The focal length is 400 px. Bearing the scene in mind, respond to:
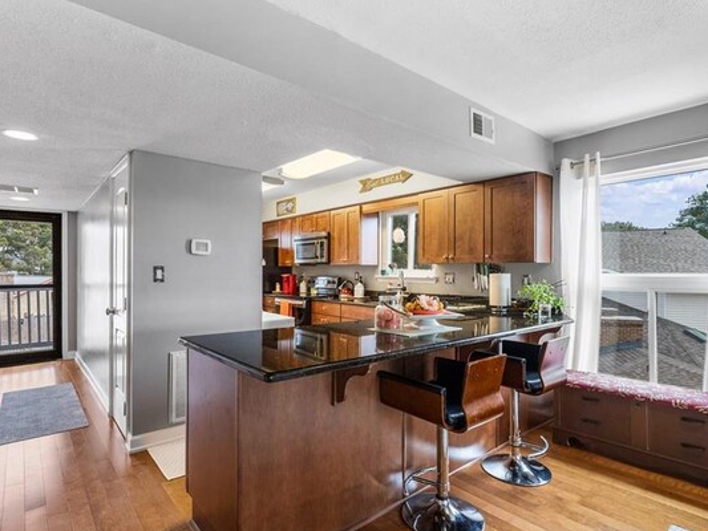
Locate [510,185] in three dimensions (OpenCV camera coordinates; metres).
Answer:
(1.41, -0.73, 3.73)

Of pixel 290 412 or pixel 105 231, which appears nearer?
pixel 290 412

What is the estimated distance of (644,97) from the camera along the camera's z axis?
116 inches

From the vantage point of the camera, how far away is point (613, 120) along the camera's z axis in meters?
3.35

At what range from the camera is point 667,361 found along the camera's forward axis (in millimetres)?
3265

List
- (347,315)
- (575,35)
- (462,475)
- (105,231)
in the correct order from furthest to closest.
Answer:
(347,315) > (105,231) > (462,475) > (575,35)

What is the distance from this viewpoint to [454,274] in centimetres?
458

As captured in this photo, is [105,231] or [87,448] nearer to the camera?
[87,448]

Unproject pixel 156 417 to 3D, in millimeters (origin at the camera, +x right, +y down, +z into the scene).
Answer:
(-1511, 1161, 2965)

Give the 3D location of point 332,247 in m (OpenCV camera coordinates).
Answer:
(-0.31, -0.25, 5.70)

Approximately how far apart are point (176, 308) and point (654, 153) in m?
3.93

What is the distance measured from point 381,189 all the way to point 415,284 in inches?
49.4

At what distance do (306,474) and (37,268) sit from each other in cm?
585

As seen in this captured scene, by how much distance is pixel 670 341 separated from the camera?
3261 millimetres

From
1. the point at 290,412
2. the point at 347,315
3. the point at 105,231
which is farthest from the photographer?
the point at 347,315

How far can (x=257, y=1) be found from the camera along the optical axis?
1694mm

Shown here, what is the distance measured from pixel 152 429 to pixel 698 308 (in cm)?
419

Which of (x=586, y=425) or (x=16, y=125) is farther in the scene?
(x=586, y=425)

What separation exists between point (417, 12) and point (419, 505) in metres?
2.51

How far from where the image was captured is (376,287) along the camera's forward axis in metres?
5.50

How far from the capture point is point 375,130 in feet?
8.01

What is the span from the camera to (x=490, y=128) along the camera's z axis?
3047 millimetres

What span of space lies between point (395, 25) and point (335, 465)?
2155mm
